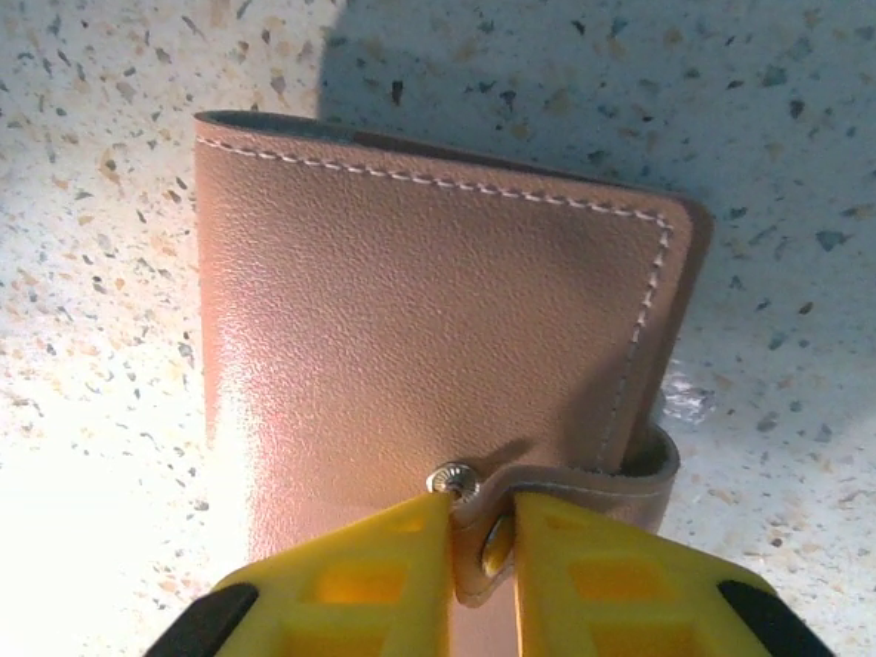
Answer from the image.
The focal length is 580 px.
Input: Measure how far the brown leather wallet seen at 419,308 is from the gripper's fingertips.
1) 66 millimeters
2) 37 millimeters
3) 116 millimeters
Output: 2)
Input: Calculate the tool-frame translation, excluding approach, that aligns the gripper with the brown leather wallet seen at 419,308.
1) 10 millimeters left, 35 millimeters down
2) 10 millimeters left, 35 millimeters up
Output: 2)
